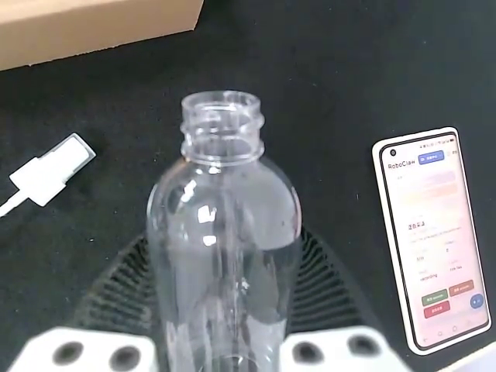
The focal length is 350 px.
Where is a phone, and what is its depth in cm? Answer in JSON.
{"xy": [419, 167], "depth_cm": 27.2}
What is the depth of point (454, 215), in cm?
27.6
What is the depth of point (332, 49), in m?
0.26
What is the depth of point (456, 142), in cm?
28.0
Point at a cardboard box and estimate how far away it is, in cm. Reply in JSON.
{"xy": [40, 30], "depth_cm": 16.5}
